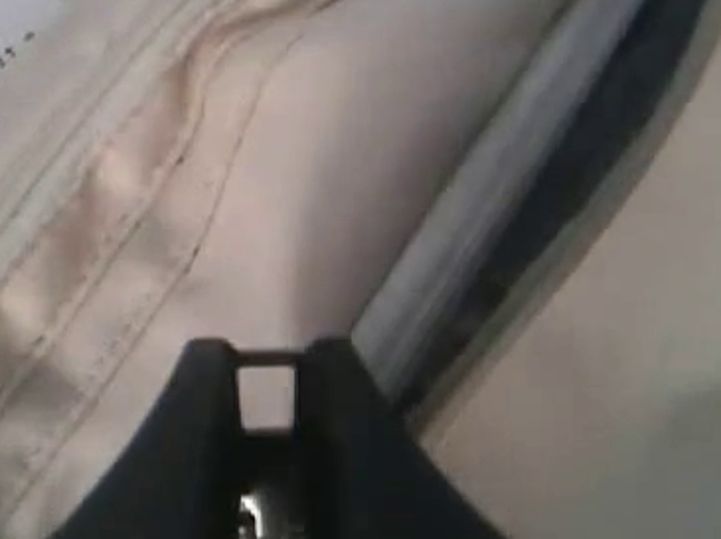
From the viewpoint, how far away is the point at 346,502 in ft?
0.276

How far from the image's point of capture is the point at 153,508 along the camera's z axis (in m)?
0.081

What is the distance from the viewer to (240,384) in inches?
4.08

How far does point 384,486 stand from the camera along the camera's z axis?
8.6 cm

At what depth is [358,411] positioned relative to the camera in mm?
98

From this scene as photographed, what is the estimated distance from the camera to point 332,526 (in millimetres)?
80
